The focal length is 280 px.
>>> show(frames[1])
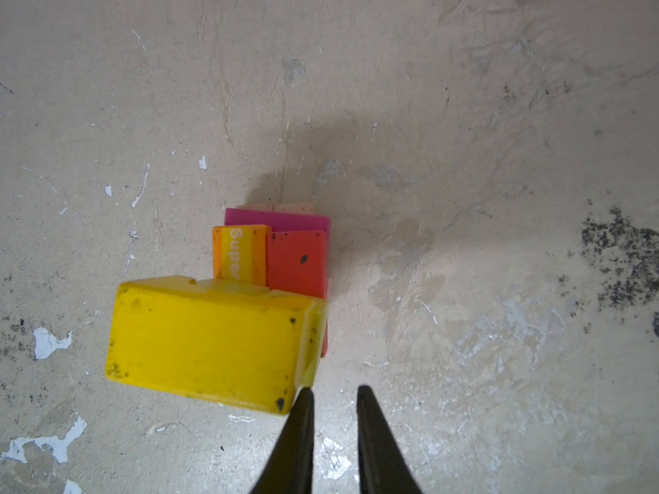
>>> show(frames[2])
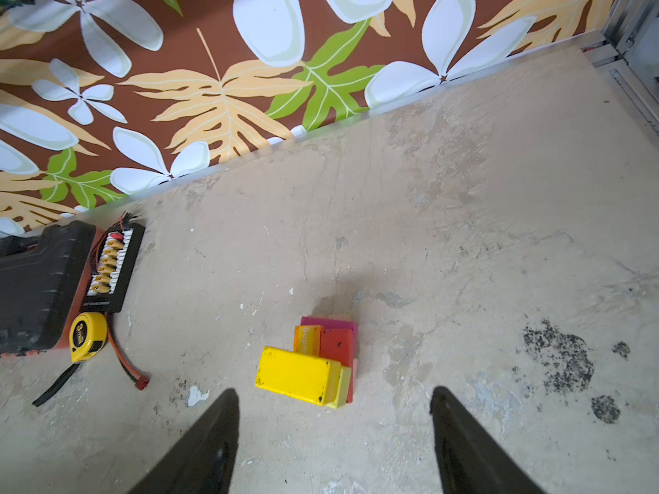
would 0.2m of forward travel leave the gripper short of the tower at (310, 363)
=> no
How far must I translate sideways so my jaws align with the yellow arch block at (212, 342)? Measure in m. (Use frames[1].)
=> Roughly 0.034m to the left for the yellow arch block at (212, 342).
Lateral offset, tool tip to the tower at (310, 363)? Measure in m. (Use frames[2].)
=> Close to 0.015m to the left.
